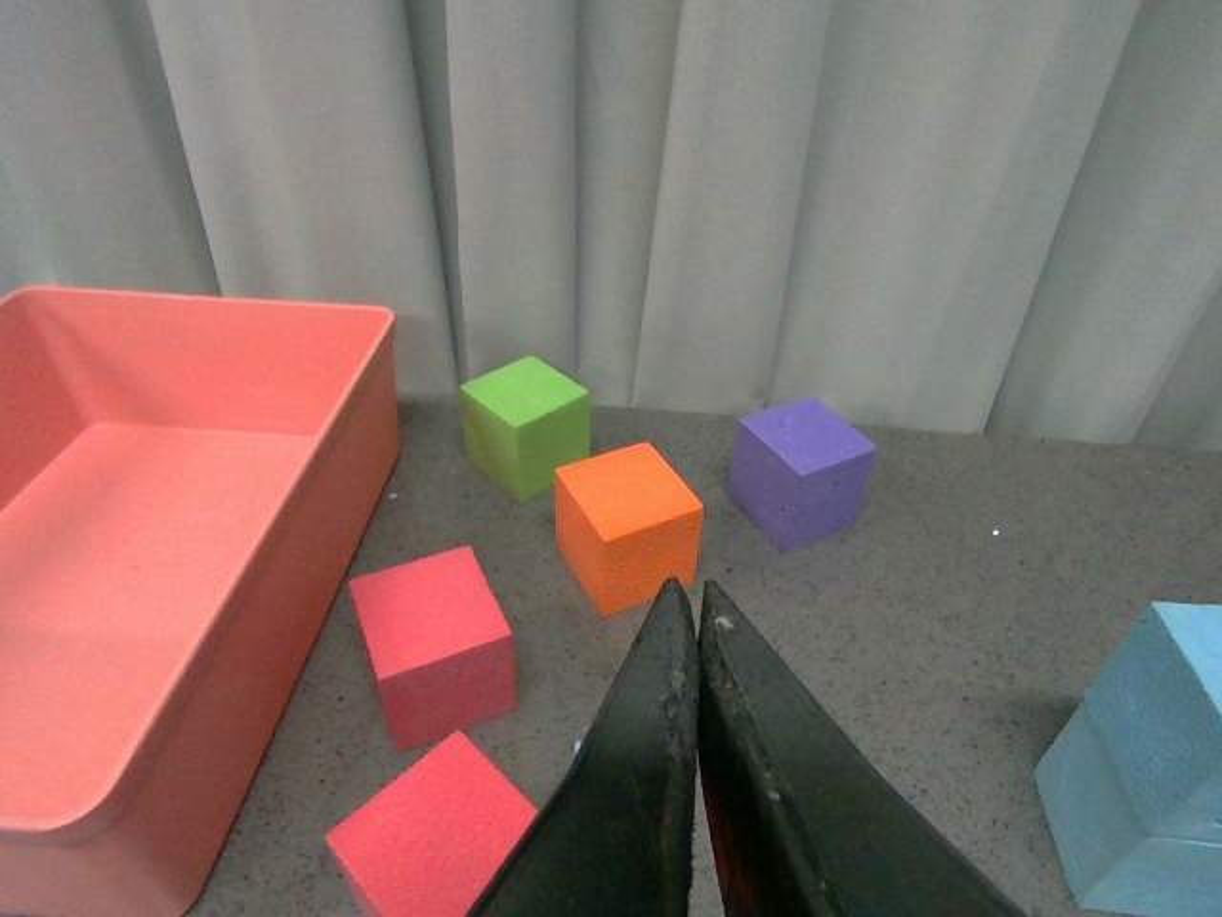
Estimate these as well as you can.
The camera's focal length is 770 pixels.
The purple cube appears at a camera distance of seventeen inches.
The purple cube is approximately four inches in width.
